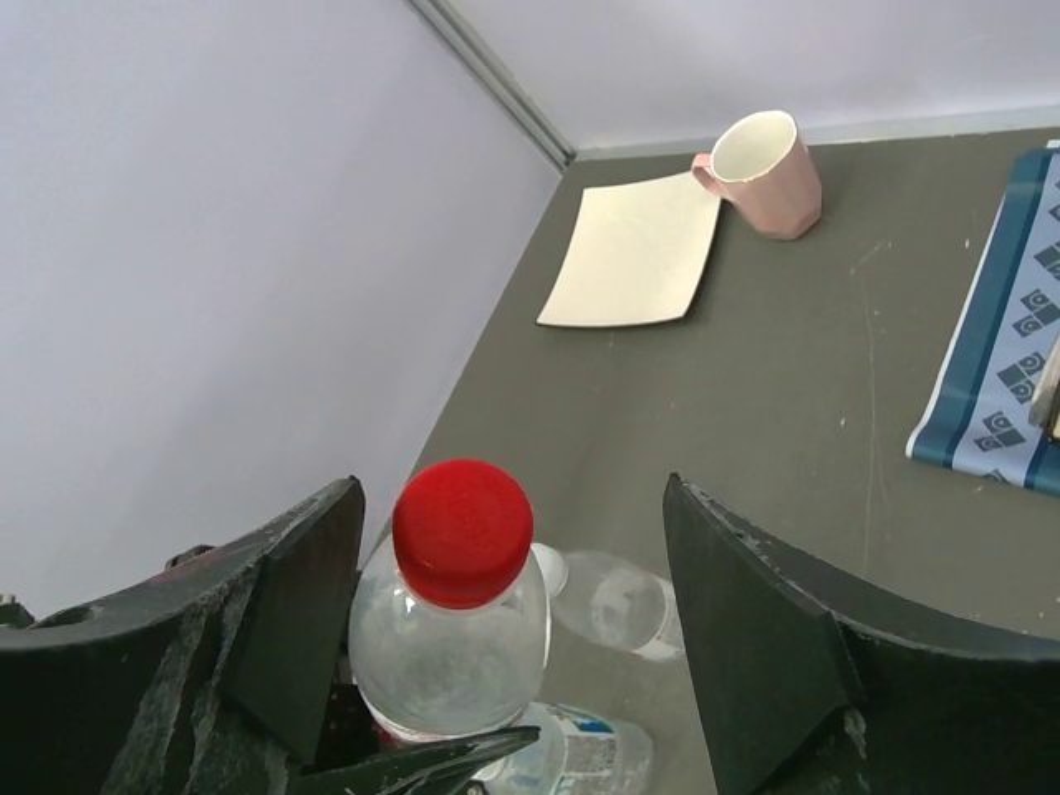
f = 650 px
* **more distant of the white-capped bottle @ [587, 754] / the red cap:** The white-capped bottle.
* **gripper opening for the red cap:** 3 cm.
